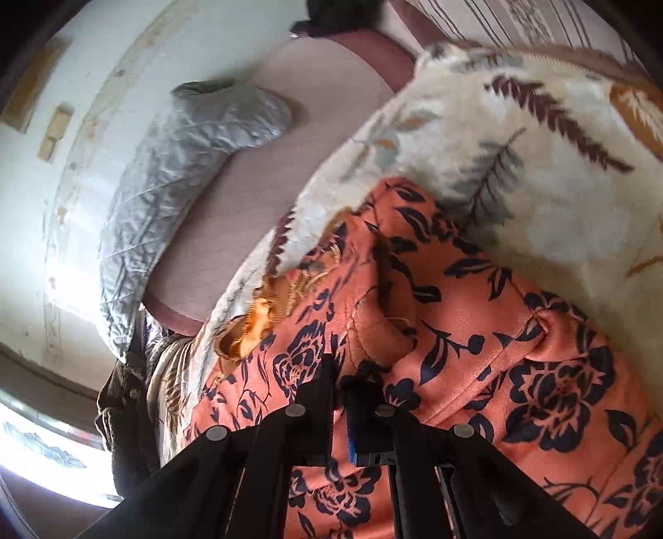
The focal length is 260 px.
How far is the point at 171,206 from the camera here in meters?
0.316

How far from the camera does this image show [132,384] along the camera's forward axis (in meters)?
0.496

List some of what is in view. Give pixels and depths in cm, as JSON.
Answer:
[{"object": "orange floral garment", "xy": [477, 353], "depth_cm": 12.2}]

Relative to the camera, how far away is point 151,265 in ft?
1.174

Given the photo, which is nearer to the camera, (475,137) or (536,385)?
(536,385)

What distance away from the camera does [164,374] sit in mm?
496

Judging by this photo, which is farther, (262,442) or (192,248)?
(192,248)

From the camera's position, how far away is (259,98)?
0.984ft

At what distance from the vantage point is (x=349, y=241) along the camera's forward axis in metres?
0.237

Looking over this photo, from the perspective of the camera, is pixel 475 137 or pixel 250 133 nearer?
pixel 475 137

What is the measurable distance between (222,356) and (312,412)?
260mm

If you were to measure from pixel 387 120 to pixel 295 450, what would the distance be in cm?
39.3

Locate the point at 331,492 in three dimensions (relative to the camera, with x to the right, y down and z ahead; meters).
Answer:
(-0.004, 0.150, 0.148)

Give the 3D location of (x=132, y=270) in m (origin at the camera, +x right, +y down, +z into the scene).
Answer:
(-0.356, -0.038, 0.342)

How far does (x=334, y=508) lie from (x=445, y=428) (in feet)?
0.347

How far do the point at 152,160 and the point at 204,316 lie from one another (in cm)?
33.8

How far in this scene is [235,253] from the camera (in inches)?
17.42

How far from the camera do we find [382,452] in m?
0.069
